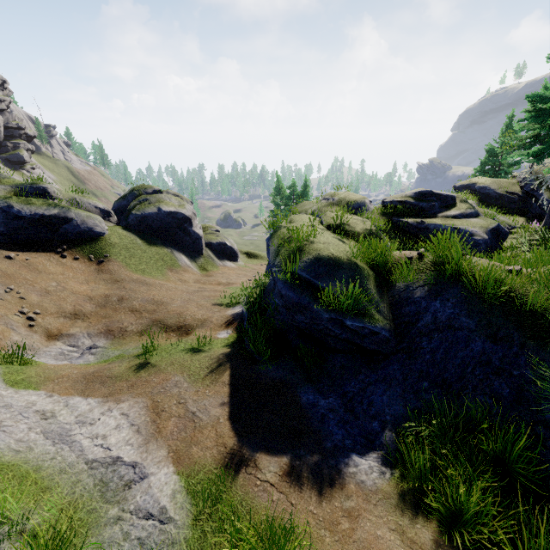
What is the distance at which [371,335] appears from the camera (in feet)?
20.3

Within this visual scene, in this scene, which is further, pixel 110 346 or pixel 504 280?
pixel 110 346

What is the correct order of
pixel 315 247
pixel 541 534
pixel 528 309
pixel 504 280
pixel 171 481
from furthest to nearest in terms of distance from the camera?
pixel 315 247 → pixel 504 280 → pixel 528 309 → pixel 171 481 → pixel 541 534

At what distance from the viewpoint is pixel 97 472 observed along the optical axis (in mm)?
4812

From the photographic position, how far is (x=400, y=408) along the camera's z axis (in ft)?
18.4

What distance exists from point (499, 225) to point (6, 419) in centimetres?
1818

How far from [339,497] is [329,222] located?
8.93 meters

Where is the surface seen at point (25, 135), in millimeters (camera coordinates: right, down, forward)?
(-49759, -27834, 54812)

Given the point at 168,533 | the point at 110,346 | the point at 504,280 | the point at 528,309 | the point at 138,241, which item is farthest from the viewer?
the point at 138,241

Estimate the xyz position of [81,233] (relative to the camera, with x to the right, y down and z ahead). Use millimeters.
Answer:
(-10923, -2349, 15500)

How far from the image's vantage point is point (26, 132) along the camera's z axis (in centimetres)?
5469

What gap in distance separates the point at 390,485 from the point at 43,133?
96.4m

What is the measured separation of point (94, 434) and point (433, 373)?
6998mm

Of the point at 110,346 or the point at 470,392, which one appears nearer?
the point at 470,392

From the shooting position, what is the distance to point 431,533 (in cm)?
387

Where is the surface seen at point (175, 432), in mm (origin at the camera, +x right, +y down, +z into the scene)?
(-1991, 3163, 5516)

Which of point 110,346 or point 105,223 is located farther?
point 105,223

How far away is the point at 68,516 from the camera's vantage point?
3.82 meters

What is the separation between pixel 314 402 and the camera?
20.5ft

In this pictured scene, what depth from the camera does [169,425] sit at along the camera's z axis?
18.6 ft

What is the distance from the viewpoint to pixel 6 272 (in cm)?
1163

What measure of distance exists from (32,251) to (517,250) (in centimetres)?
2305

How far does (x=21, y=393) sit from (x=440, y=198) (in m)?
18.1
